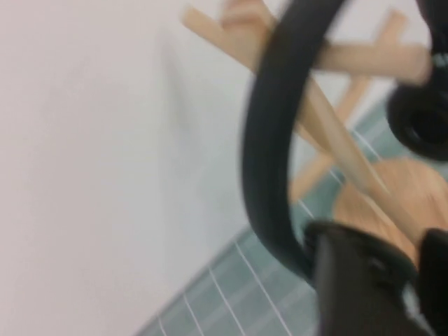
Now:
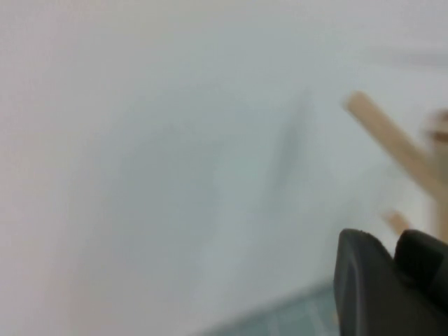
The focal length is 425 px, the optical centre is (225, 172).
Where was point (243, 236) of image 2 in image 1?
[185, 196]
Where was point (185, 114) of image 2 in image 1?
[78, 100]
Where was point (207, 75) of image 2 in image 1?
[84, 58]
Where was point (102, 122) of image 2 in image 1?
[2, 130]
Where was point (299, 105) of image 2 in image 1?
[185, 62]
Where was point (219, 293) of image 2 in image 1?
[185, 255]
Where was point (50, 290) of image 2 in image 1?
[18, 297]
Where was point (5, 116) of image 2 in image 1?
out of view
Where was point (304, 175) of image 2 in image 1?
[219, 125]
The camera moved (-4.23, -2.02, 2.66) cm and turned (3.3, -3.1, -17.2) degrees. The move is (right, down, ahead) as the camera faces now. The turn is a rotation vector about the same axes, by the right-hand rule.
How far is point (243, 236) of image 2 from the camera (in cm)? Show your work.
In image 1: (185, 196)
Lens distortion: small
Corrected for the turn = (185, 196) rotated by (-3.3, 3.1, 17.2) degrees = (199, 211)
Shift in x = 199 − 243 = -44 px
Pixels from centre = 199 − 225 = -26 px
Depth = (focal length × move right − pixels from centre × move ahead) / shift = (425 × (-4.23) − (-26) × 2.66) / (-44) = (-1797.75 − (-69.16)) / (-44) = -1728.59 / (-44) = 39.3 cm
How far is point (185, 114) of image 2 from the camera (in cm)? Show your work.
In image 1: (78, 100)
Lens distortion: small
Corrected for the turn = (78, 100) rotated by (-3.3, 3.1, 17.2) degrees = (128, 90)
Shift in x = 128 − 185 = -57 px
Pixels from centre = 128 − 225 = -97 px
Depth = (focal length × move right − pixels from centre × move ahead) / shift = (425 × (-4.23) − (-97) × 2.66) / (-57) = (-1797.75 − (-258.02)) / (-57) = -1539.73 / (-57) = 27.0 cm
